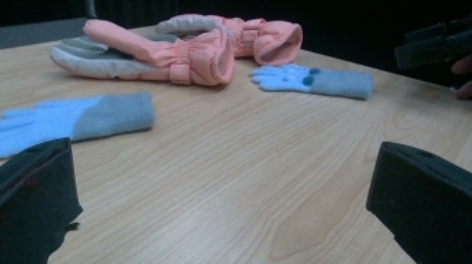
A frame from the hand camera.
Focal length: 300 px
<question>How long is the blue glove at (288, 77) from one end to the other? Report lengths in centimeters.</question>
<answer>13.2</answer>
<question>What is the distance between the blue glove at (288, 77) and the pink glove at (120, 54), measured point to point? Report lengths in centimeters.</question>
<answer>19.6</answer>
